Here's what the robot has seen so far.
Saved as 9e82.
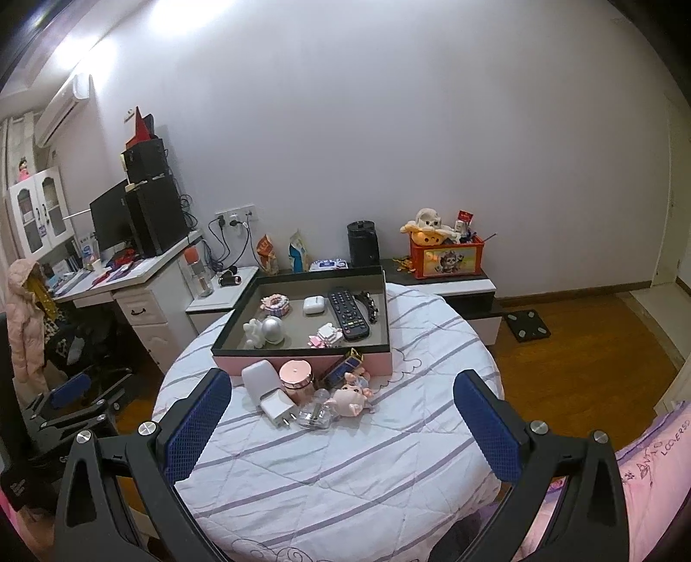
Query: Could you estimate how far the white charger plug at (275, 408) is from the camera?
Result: Around 32.8 centimeters.
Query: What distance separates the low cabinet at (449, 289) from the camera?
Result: Around 107.5 centimeters.
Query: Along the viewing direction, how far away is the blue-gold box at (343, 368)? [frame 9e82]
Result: Around 34.8 centimeters.
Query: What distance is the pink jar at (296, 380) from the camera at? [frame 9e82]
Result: Around 33.0 centimeters.
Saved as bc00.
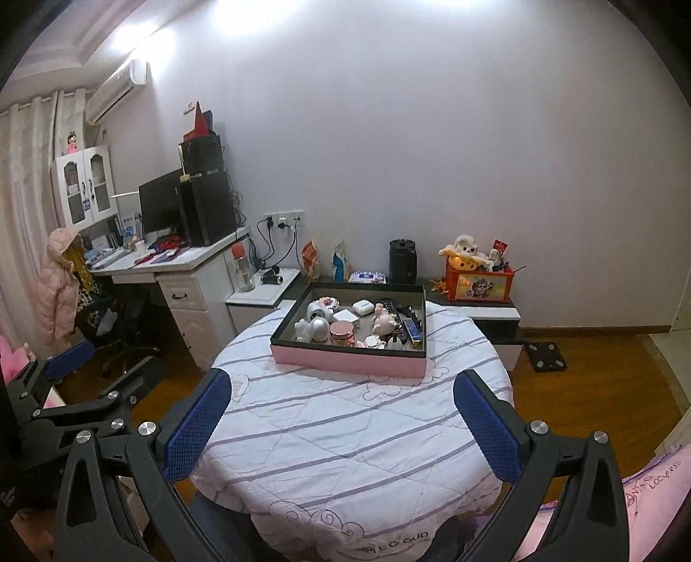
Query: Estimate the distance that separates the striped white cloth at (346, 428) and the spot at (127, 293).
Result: Around 197.7 centimeters.
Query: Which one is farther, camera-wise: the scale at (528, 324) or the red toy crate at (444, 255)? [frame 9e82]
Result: The scale.
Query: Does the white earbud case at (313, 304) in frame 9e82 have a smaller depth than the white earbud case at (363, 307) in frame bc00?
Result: Yes.
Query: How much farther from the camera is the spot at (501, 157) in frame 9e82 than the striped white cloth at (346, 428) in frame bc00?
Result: 68.4 centimeters.
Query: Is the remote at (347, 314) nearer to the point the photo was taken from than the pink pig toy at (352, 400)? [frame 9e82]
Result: No.
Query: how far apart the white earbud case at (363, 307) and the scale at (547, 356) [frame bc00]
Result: Around 141.6 centimeters.
